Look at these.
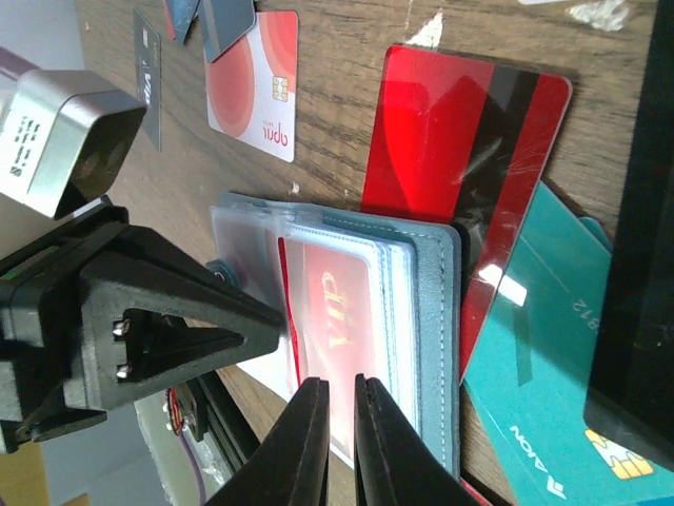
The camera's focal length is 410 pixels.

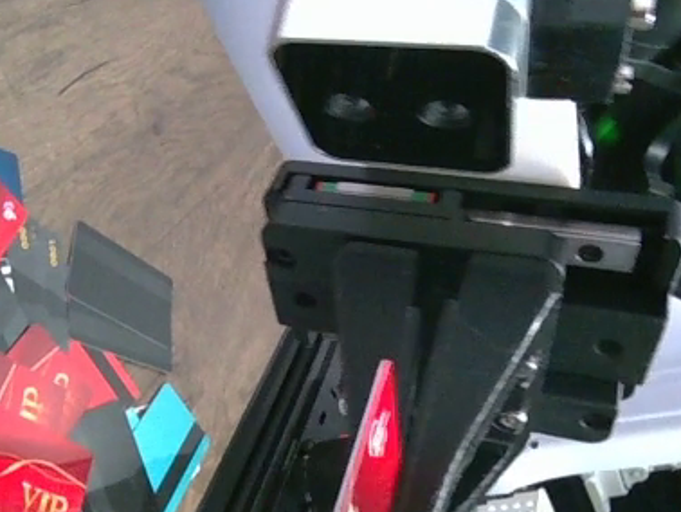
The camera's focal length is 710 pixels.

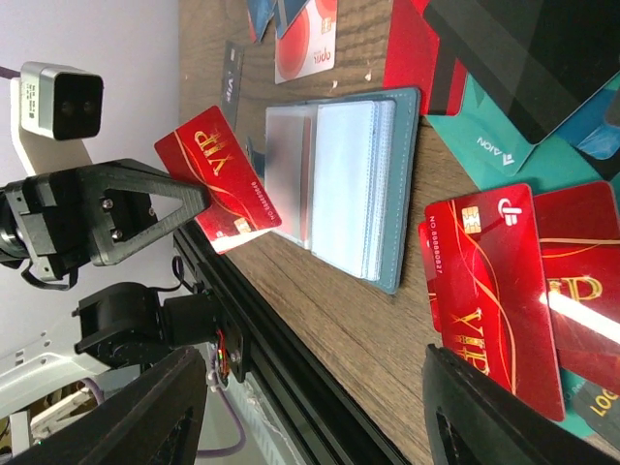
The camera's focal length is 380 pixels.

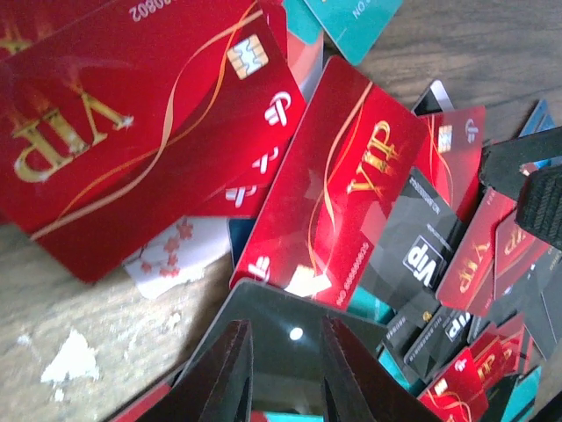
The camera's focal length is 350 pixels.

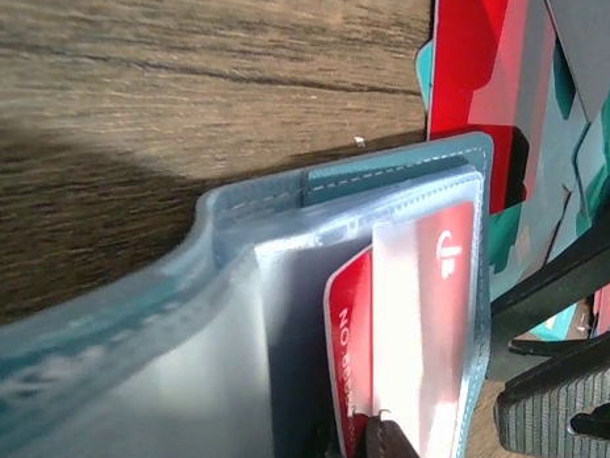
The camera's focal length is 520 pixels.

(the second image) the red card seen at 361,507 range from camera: 10.5 cm
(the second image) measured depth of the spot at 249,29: 70.4 cm
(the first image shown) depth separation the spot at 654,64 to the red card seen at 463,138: 3.2 cm
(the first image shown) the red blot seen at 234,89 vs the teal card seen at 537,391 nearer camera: the teal card
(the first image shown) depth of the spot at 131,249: 17.4 cm
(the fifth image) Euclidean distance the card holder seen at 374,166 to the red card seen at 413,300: 2.8 cm
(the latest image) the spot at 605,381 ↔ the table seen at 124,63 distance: 10.2 cm
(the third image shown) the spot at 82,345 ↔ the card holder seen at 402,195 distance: 36.8 cm
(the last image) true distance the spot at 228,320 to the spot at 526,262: 12.0 cm
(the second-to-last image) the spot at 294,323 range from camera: 13.2 cm
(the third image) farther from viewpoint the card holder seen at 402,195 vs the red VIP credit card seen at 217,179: the red VIP credit card
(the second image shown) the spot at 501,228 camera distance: 16.3 cm
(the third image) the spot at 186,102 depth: 56.6 cm
